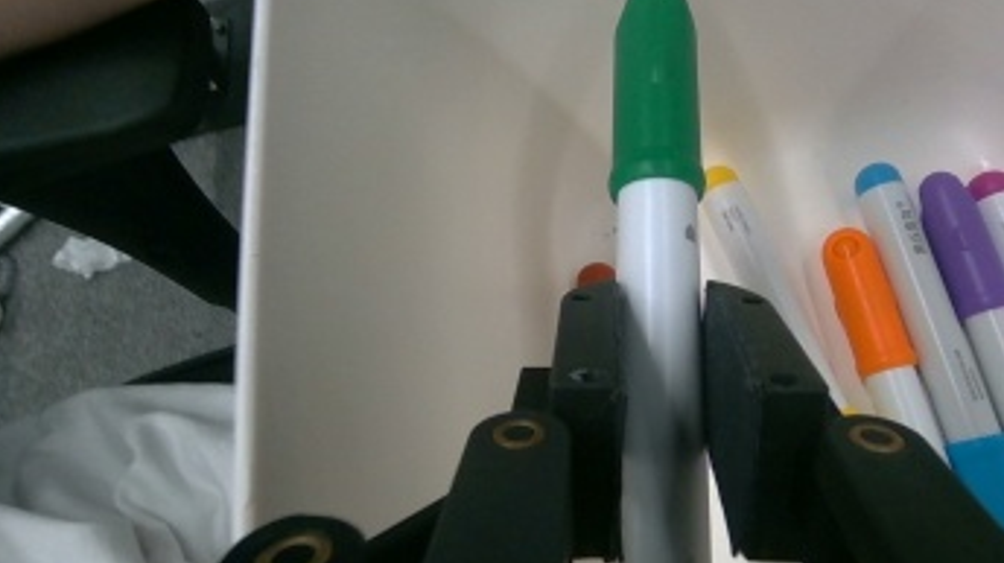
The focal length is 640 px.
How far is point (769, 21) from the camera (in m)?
0.17
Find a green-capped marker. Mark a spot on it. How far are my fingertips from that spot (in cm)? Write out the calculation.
Where the fingertips would meet: pixel (648, 323), depth ~ 11.2 cm
Green-capped marker: pixel (655, 147), depth ~ 10.7 cm
Ahead = object depth - fingertip depth = 10.7 - 11.2 = -0.5 cm
Right of the fingertips ~ 0.1 cm
Down from the fingertips ~ -3.0 cm
Total distance = sqrt(ahead**2 + right**2 + down**2) = sqrt((-0.5)**2 + 0.1**2 + (-3.0)**2) = 3.0 cm
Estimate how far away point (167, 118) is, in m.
0.26
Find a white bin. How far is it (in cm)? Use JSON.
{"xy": [955, 53], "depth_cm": 18.6}
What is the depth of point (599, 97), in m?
0.19
